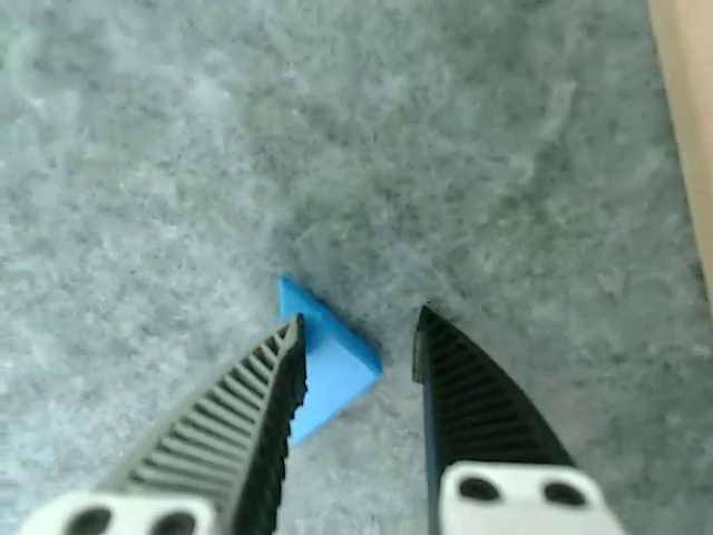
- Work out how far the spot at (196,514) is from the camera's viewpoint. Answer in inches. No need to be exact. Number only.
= 3
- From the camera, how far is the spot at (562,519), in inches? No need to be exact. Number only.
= 3
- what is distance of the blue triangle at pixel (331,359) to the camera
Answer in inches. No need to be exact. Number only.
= 5
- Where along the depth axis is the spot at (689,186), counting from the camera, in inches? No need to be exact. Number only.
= 4
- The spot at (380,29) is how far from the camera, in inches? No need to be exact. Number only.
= 4
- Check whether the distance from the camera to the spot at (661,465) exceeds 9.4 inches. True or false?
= false
